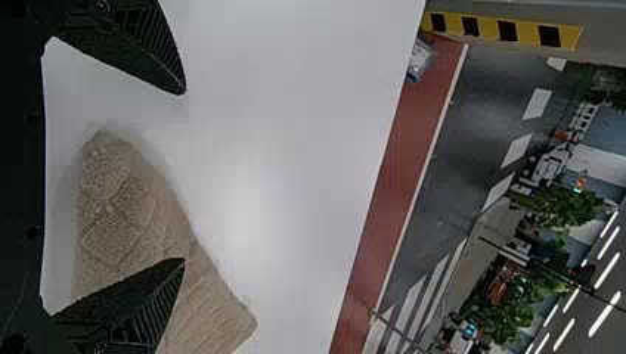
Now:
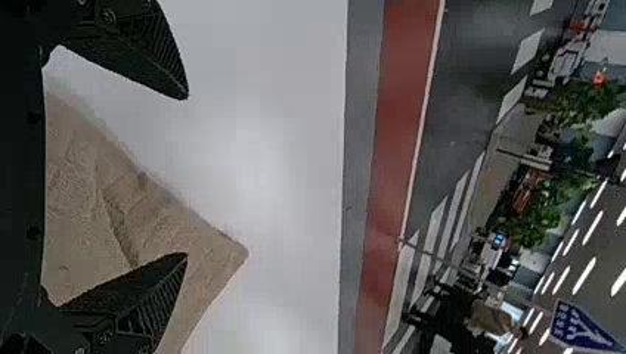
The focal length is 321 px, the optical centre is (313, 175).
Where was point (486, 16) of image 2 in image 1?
[485, 114]
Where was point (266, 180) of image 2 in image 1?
[289, 254]
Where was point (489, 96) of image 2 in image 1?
[478, 186]
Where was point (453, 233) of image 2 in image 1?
[426, 315]
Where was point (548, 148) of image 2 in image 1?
[527, 245]
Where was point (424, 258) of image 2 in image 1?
[394, 336]
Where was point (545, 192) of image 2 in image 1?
[520, 288]
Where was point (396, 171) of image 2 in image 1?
[382, 243]
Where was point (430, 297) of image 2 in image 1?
out of view
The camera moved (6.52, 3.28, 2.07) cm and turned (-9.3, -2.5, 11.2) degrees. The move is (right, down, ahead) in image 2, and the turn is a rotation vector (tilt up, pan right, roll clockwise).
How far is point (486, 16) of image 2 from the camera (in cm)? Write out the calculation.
Same point in image 1: (485, 114)
Lens distortion: small
With the camera's turn undone = (485, 114) rotated by (9.3, 2.5, -11.2) degrees = (492, 19)
Parallax in x = 492 - 486 = 6 px, too small to triangulate
Depth ≈ 351.5 cm
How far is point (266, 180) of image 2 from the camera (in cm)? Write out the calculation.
Same point in image 1: (289, 254)
Lens distortion: small
With the camera's turn undone = (289, 254) rotated by (9.3, 2.5, -11.2) degrees = (314, 202)
Parallax in x = 314 - 266 = 48 px
Pixels from centre = 314 - 313 = 1 px
Depth = (focal length * move right - pixels from centre * move ahead) / parallax = (321 * 6.52 - 1 * 2.07) / 48 = (2092.92 - 2.07) / 48 = 2090.85 / 48 = 43.6 cm
